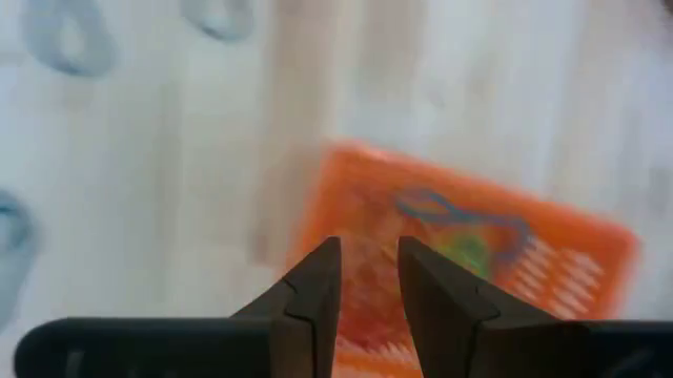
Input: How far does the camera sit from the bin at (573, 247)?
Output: 0.182 m
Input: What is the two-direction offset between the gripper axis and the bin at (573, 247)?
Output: right 0.115 m, down 0.036 m
